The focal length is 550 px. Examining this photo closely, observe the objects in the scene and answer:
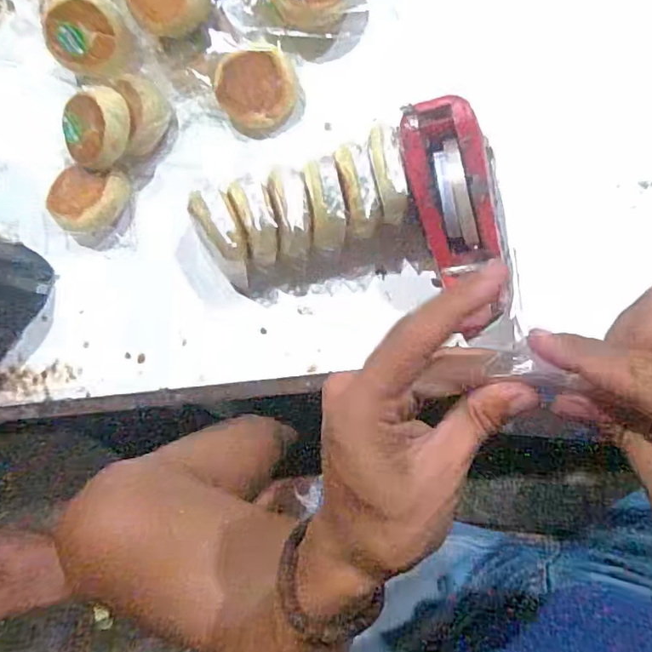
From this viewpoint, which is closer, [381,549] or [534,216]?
[381,549]

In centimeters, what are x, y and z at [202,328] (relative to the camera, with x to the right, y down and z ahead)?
(-14.0, 0.0, 63.9)

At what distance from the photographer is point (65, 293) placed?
2.201ft

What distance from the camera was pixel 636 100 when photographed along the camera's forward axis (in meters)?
0.524

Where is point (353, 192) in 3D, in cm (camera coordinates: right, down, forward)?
(2.7, -12.8, 51.0)

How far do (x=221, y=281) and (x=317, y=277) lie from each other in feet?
0.374

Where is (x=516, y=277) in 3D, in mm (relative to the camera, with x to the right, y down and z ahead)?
(195, -52, 552)

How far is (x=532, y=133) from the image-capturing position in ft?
1.817

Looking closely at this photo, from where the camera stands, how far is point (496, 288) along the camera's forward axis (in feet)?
0.675

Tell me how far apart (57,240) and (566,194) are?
0.580 metres

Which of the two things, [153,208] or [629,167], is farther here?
[153,208]

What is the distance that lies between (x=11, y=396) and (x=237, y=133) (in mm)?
421

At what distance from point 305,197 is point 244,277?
119 millimetres

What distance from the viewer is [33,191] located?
68.5 cm

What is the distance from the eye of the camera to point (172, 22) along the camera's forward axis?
22.70 inches

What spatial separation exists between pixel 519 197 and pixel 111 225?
18.11 inches

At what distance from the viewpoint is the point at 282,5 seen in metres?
0.556

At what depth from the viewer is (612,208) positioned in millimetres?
533

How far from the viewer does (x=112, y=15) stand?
1.999 ft

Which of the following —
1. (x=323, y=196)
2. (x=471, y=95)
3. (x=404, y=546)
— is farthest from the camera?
(x=471, y=95)

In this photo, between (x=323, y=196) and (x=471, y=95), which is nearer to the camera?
(x=323, y=196)

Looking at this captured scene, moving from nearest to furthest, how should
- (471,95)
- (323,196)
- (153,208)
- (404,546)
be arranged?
(404,546), (323,196), (471,95), (153,208)

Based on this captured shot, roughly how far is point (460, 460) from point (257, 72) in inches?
19.38
